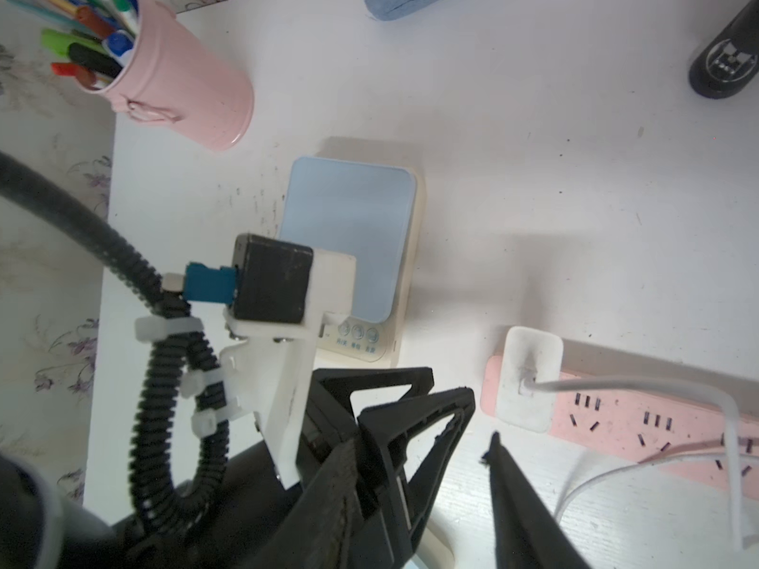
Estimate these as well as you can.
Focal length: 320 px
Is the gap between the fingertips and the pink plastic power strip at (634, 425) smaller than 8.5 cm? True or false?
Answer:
False.
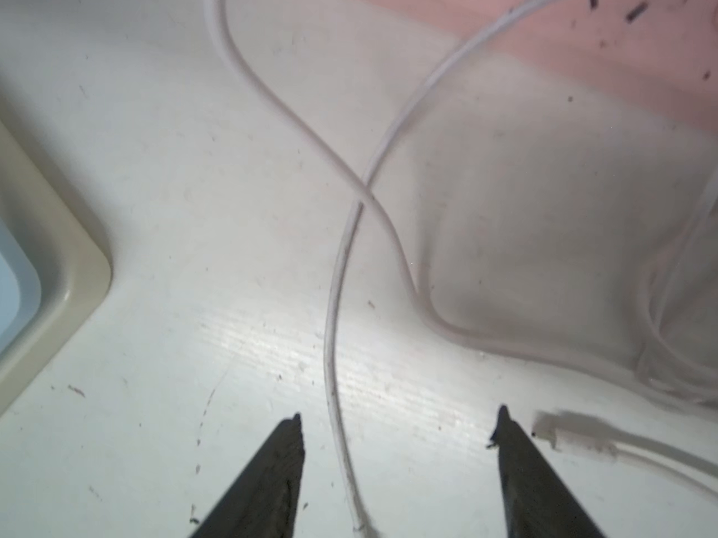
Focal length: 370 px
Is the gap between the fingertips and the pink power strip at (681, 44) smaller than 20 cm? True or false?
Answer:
True.
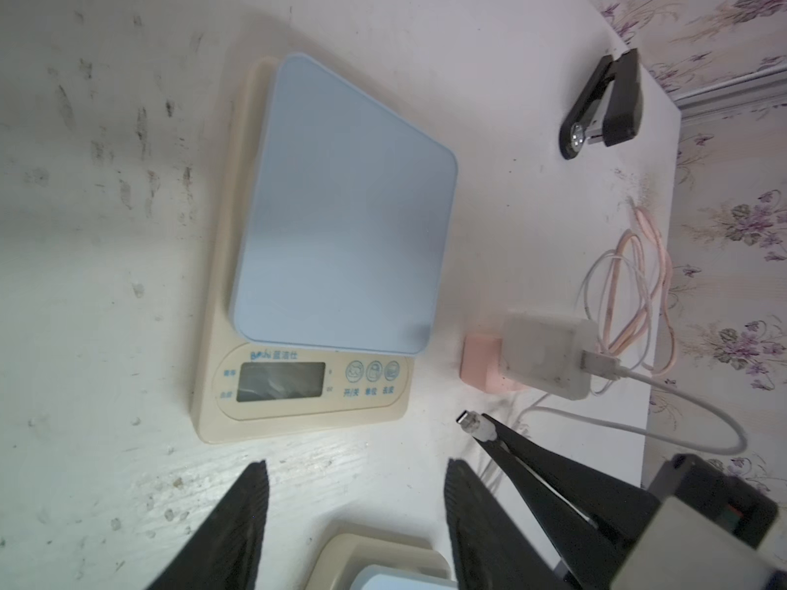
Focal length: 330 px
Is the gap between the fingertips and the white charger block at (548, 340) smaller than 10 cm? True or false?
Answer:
False.
